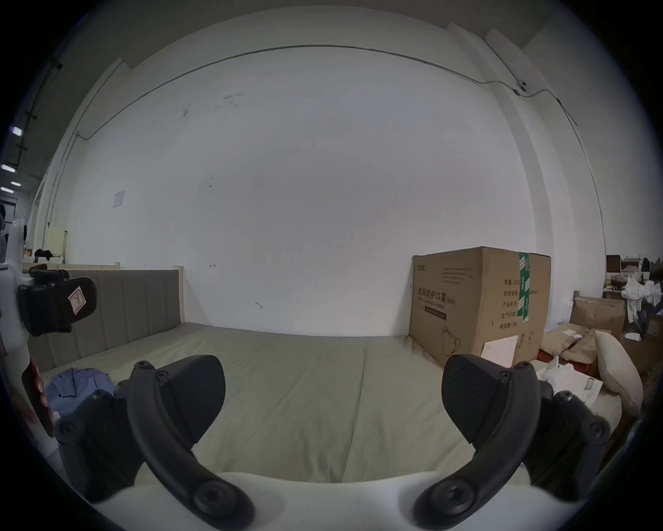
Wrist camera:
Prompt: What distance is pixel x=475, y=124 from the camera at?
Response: Approx. 114.6 centimetres

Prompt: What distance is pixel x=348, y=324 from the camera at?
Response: Approx. 112.8 centimetres

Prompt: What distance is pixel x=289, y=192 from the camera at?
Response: Approx. 113.2 centimetres

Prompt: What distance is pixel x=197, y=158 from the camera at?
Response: Approx. 111.9 centimetres

